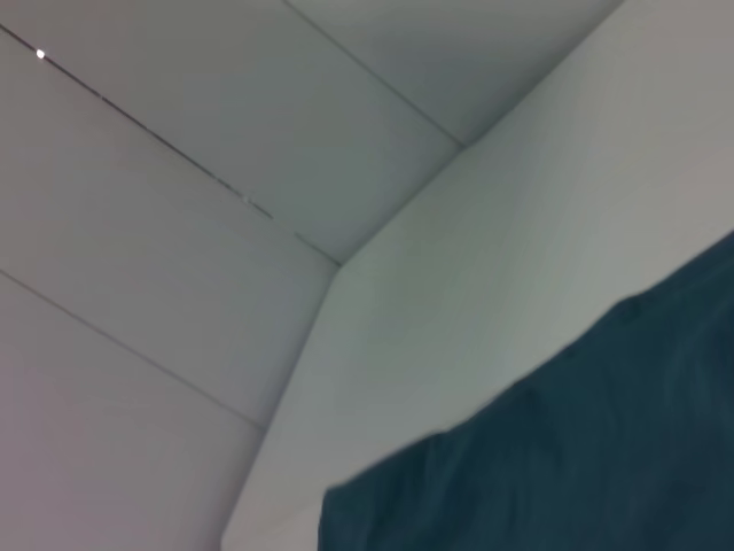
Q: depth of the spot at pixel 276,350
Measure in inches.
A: 48.3 in
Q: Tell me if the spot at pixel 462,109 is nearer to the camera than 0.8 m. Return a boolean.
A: false
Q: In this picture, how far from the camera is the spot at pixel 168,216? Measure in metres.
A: 1.223 m
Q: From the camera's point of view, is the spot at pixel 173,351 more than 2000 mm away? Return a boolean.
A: false
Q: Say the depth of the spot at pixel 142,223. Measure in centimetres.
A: 119.1 cm
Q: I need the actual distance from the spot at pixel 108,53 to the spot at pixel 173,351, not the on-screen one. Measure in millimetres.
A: 508 mm
